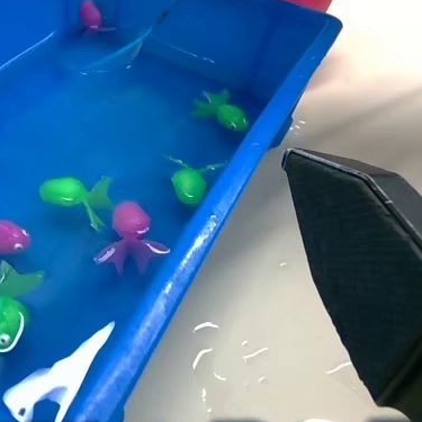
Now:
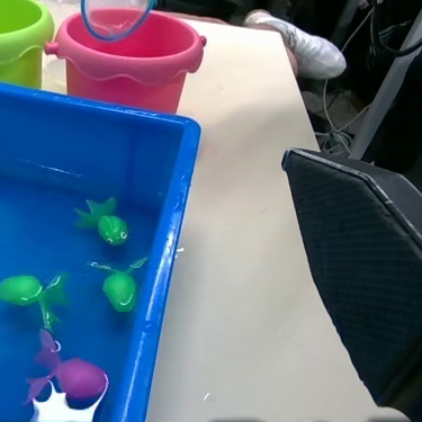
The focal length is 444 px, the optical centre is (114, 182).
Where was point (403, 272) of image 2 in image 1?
on the gripper
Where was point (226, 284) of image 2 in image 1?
hidden
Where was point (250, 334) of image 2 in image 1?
hidden
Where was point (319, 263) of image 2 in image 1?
on the gripper
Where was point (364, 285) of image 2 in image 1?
on the gripper
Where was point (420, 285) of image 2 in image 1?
on the gripper
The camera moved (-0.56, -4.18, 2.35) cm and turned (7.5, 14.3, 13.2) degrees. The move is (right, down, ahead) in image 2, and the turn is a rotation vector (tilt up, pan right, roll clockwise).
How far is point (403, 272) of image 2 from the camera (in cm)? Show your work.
In image 1: it moves with the camera, so can't triangulate
Depth ≈ 6.2 cm
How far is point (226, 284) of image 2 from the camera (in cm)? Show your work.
In image 1: hidden, so can't triangulate
Depth ≈ 27.4 cm
